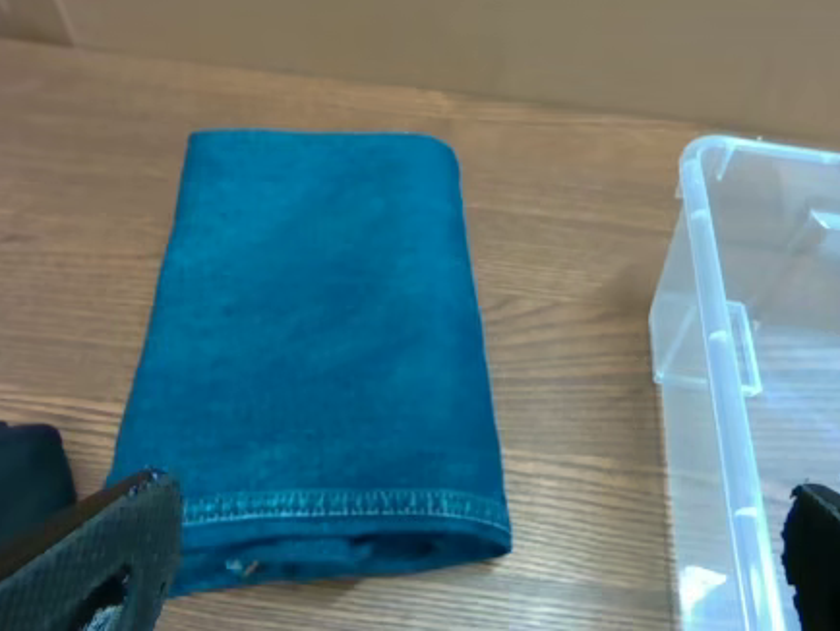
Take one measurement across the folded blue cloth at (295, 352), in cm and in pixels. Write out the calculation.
Actual size ≈ 18.9 cm
Opposite edges: (139, 368), (483, 335)
Size in pixels = √((483 − 139)² + (368 − 335)²) = 346 px
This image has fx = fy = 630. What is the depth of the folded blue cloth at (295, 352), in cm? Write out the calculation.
Depth = focal length × actual size ÷ size in pixels = 630 × 18.9 ÷ 346 = 34.4 cm
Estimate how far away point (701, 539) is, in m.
0.305
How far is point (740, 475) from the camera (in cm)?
23.5
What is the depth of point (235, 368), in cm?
33.9
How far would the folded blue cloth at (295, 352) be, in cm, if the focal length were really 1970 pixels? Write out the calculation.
Depth = focal length × actual size ÷ size in pixels = 1970 × 18.9 ÷ 346 = 107.6 cm
